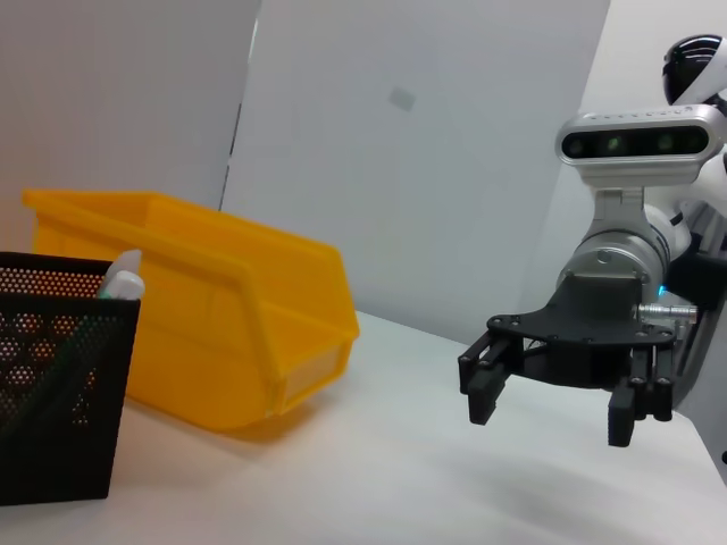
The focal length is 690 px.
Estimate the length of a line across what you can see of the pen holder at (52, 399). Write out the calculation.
True size ≈ 13.1 cm
Edge pixels: (72, 258), (72, 501)
Apparent size = 501 − 258 = 243 px
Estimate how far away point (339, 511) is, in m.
0.407
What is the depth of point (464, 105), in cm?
82.7
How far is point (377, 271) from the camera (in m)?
0.883
